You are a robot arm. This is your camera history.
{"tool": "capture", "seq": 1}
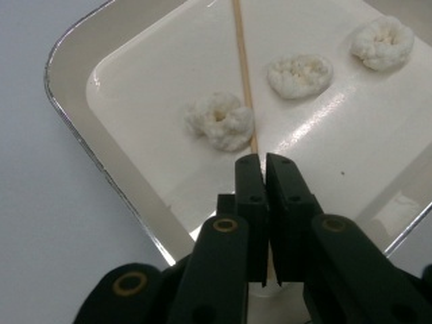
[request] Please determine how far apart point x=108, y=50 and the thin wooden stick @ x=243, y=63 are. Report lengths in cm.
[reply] I get 6.5 cm.
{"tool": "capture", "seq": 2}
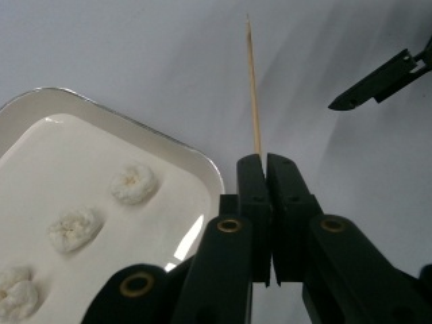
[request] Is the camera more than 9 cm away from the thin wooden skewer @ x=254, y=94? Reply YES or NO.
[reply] YES
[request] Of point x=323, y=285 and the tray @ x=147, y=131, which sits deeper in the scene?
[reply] The tray @ x=147, y=131, I'd say.
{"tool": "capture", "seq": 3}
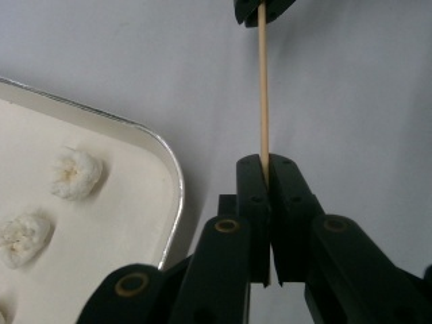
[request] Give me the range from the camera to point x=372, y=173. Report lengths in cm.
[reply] Its depth is about 12.4 cm.
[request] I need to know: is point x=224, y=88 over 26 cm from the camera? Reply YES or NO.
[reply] NO
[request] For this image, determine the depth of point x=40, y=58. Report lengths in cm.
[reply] It's 15.5 cm away.
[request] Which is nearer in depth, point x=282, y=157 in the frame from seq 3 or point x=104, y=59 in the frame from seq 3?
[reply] Should be point x=282, y=157 in the frame from seq 3.
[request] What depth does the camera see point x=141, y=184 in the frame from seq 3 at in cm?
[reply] 13.7 cm.
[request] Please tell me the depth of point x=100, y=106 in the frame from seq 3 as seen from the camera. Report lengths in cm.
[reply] Around 14.7 cm.
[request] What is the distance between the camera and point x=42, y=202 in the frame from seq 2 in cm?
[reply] 17.2 cm from the camera.
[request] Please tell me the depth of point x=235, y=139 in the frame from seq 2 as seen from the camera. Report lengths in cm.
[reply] Depth: 18.0 cm.
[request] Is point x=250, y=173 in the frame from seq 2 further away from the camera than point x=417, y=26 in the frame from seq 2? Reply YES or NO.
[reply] NO
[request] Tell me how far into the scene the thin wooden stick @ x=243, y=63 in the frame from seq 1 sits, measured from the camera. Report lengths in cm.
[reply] The depth is 13.4 cm.
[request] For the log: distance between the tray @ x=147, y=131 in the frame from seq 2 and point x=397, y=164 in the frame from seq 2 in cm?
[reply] 14.4 cm
